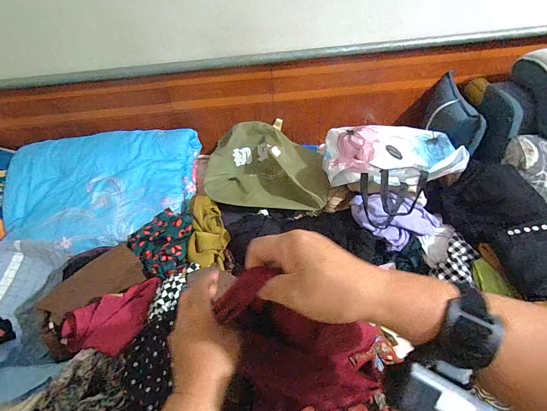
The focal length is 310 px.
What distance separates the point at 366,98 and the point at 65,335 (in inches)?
50.52

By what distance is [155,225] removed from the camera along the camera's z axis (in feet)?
3.29

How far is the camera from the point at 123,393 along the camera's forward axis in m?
0.63

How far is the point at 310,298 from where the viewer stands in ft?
0.76

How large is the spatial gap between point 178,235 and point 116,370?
15.91 inches

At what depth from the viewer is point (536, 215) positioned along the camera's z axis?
2.546 feet

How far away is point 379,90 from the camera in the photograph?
49.17 inches

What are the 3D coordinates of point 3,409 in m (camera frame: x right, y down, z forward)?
(-0.549, 0.413, 0.623)

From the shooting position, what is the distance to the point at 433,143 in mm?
1069

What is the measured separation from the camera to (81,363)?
66.2cm

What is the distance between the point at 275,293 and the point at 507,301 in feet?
0.55

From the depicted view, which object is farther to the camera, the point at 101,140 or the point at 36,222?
the point at 101,140

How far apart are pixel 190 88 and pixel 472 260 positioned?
111.1cm

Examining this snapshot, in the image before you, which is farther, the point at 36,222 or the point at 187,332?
the point at 36,222

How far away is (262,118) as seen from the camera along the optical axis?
4.181ft

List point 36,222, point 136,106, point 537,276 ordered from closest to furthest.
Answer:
1. point 537,276
2. point 36,222
3. point 136,106

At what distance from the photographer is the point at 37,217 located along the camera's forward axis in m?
1.01

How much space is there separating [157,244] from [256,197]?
0.36m

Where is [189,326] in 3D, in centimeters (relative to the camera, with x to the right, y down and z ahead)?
(-8.8, 12.7, 32.2)

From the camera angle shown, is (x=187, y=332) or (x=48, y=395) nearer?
(x=187, y=332)

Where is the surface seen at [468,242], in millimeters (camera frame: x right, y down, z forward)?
(546, 104, 860)

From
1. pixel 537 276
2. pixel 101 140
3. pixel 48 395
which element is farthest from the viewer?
pixel 101 140

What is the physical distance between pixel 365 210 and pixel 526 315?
71.0 cm
